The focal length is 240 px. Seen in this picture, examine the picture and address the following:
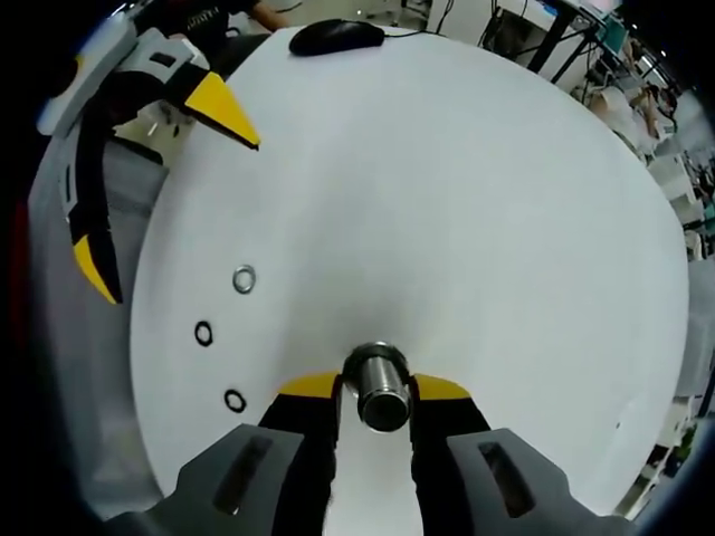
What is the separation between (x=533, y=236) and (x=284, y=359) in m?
0.203

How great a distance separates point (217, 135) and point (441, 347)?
0.858 ft

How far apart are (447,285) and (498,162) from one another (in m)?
0.116

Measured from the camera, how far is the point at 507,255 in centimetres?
14.9

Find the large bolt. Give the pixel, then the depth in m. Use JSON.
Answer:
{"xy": [380, 391], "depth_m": 0.078}

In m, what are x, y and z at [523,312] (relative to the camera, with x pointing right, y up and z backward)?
(0.115, -0.028, -0.143)

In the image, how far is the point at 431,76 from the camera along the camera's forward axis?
0.567 feet

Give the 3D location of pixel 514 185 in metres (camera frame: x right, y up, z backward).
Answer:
(0.122, 0.071, -0.156)

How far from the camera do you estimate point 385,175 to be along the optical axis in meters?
0.156

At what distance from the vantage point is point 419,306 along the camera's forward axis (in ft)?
0.474

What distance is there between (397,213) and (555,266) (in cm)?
13.9

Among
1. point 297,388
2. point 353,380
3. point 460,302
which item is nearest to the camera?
point 297,388

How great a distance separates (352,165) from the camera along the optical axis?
0.157 meters

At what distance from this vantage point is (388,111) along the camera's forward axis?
0.165 meters

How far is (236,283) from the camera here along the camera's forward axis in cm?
14.6

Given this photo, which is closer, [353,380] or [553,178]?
[353,380]

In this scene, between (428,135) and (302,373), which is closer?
(302,373)

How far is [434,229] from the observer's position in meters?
0.151
